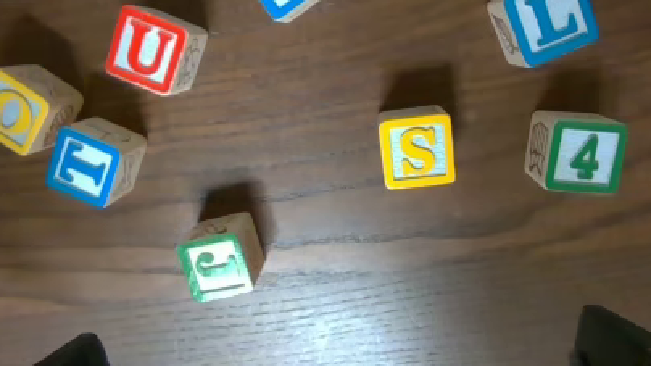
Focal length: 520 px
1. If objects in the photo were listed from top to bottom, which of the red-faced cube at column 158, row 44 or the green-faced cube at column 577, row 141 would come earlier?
The red-faced cube
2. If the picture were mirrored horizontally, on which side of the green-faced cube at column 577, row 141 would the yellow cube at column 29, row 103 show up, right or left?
Right
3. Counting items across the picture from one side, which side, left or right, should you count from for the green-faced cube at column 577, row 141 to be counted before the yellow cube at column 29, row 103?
Right
